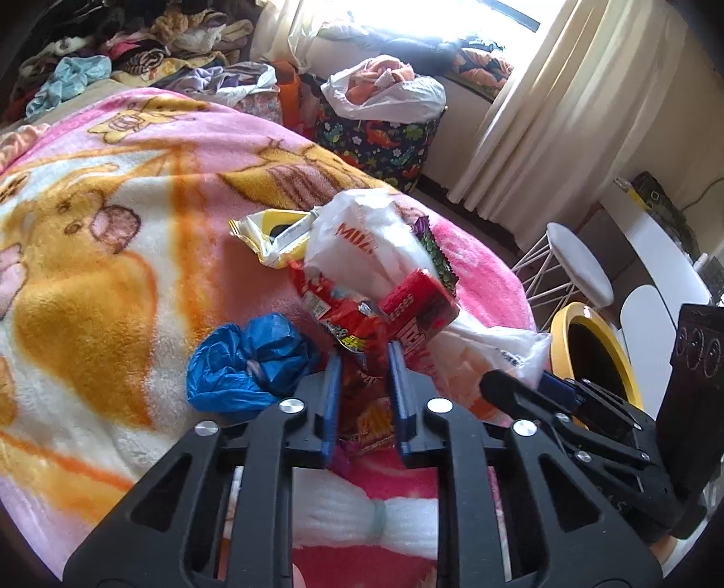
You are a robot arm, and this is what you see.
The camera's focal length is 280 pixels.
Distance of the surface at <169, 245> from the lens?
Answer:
It's about 16.8 centimeters away.
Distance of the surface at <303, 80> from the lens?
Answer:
It's about 124.4 centimeters away.
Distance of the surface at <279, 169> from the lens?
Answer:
It's about 24.7 centimeters away.
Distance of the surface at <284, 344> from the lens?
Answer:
It's about 13.9 centimeters away.
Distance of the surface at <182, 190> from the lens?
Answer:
It's about 20.0 centimeters away.
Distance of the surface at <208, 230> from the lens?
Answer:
It's about 19.1 centimeters away.
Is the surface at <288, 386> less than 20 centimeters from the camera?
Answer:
Yes
